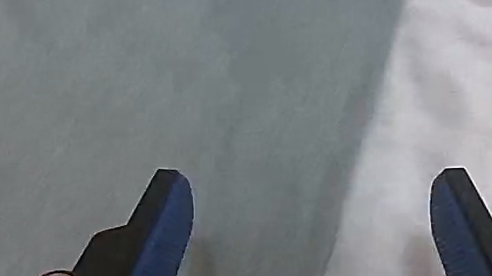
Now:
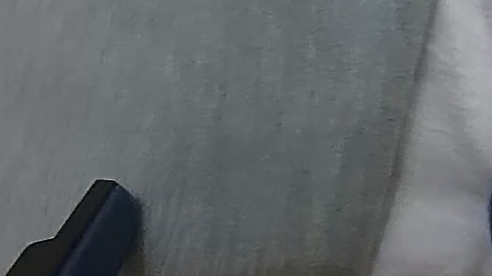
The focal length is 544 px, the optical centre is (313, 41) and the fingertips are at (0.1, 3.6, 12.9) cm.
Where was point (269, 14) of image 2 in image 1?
[272, 77]
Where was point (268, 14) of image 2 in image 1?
[272, 77]
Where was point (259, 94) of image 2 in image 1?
[262, 129]
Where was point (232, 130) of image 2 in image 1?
[239, 152]
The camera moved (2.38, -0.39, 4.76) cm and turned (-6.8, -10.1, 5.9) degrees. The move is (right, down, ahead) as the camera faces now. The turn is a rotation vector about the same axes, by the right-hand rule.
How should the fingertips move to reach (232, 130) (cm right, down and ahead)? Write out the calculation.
Same point in image 1: (239, 152)
Lens distortion: small
Corrected for the turn = (239, 152) rotated by (6.8, 10.1, -5.9) degrees = (344, 87)
Disparity in x = 344 - 232 = 112 px
Pixels from centre = 344 - 313 = 31 px
Depth = (focal length * move right - pixels from centre * move ahead) / disparity = (544 * 2.38 - 31 * 4.76) / 112 = (1294.72 - 147.56) / 112 = 1147.16 / 112 = 10.2 cm
Right of the camera = (x - centre x) * depth / focal length = (232 - 313) * 10.2 / 544 = -1.5 cm
Down from the camera = (y - centre y) * depth / focal length = (130 - 41) * 10.2 / 544 = 1.7 cm
Offset = (right, down, depth) - fingertips = (-1.5, 1.7, 10.2) - (0.1, 3.6, 12.9) = (-1.6, -1.9, -2.7) cm
Between the fingers? no
